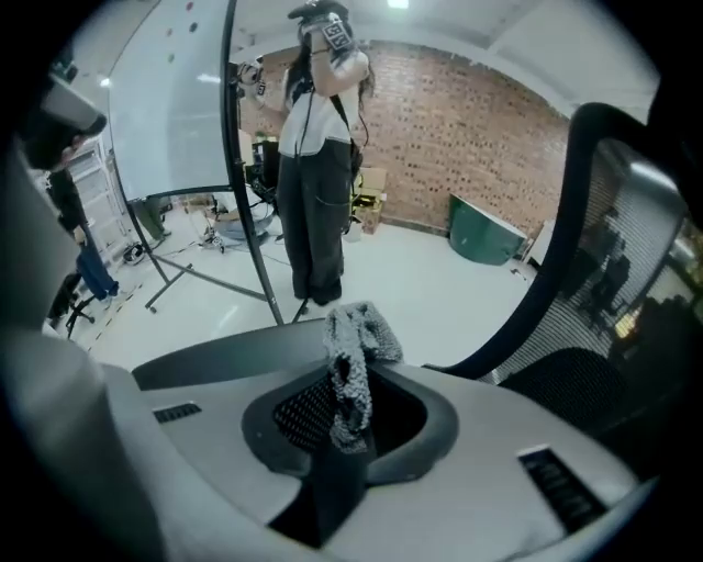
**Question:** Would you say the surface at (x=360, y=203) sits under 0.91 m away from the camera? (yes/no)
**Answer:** No.

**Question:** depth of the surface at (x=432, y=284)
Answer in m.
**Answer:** 1.372 m or so.

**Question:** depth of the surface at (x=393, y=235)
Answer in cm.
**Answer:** Looks like 201.8 cm.

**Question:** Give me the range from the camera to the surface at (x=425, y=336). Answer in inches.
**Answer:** I'd say 38.7 in.

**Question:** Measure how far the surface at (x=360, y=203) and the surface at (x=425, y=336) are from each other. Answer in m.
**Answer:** Best guess: 1.574 m.

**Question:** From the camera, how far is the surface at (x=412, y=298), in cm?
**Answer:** Close to 123.1 cm.

